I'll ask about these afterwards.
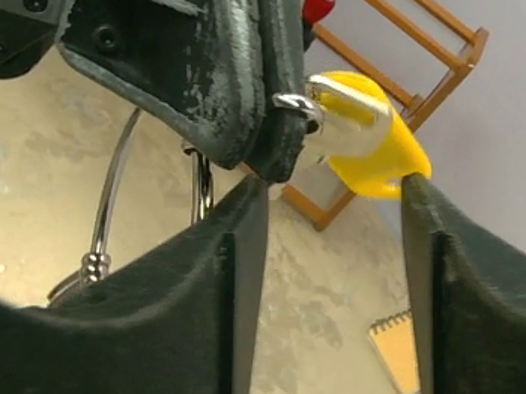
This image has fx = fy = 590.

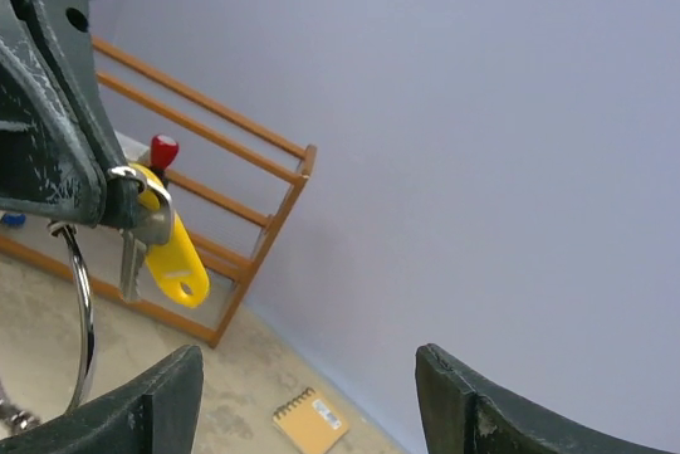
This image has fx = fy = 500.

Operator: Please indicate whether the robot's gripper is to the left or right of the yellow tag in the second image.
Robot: right
